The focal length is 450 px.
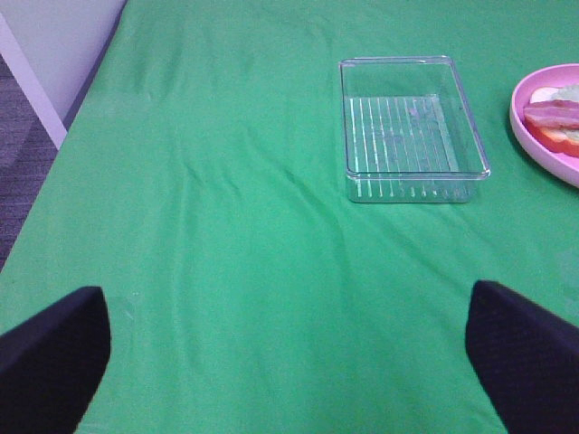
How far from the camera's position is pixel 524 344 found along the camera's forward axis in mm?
97

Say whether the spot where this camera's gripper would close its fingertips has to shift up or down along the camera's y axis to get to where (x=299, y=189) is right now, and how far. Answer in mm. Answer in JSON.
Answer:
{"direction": "up", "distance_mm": 40}

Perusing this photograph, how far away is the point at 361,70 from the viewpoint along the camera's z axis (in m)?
0.55

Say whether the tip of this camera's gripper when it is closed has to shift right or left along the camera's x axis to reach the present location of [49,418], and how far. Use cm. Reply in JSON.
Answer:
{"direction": "left", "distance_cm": 4.9}

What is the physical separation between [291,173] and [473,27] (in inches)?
15.41

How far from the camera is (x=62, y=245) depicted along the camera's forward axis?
43.8cm

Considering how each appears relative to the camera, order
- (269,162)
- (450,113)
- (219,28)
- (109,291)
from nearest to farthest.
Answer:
(109,291)
(269,162)
(450,113)
(219,28)

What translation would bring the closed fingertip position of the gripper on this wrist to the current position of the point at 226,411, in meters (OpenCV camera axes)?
(-0.046, 0.129, 0.216)

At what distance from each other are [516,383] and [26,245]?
45.6 centimetres

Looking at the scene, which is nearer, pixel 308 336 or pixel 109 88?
pixel 308 336

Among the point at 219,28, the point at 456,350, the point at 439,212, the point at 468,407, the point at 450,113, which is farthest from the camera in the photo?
the point at 219,28

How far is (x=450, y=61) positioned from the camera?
52.6 centimetres

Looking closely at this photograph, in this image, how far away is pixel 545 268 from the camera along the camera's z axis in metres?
0.41

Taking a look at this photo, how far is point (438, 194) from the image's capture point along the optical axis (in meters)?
0.45

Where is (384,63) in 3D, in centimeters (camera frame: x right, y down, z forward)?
(11.7, -16.2, 54.4)

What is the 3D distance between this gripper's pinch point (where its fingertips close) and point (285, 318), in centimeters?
27.0

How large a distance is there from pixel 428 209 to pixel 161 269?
0.27 meters

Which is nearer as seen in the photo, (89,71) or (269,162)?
(269,162)

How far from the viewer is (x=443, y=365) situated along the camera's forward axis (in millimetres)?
353

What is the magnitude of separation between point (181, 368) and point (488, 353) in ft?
0.98

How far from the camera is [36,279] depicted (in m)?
0.41

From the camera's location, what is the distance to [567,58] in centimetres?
60.7

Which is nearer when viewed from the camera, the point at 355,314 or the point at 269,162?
the point at 355,314

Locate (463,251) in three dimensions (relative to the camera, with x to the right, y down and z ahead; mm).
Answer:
(164, 51, 418)

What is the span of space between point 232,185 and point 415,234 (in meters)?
0.20

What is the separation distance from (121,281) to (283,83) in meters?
0.33

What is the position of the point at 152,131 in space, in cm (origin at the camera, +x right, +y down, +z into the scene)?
(-16.3, -7.9, 54.0)
